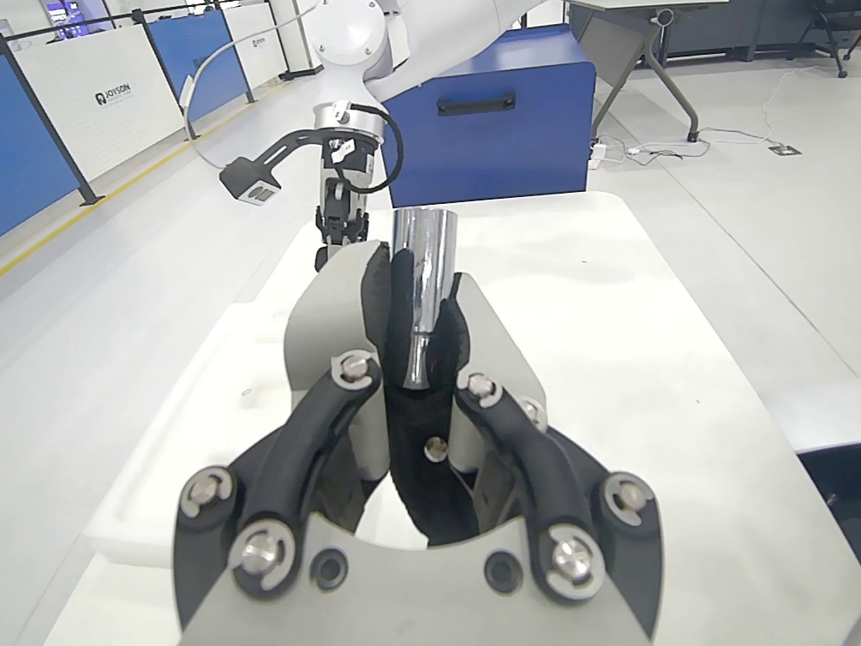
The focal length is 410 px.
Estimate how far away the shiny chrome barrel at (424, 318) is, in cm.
12.4
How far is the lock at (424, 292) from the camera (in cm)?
12.2
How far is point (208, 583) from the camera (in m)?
0.058
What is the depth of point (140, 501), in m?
0.337
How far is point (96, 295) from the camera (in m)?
1.919
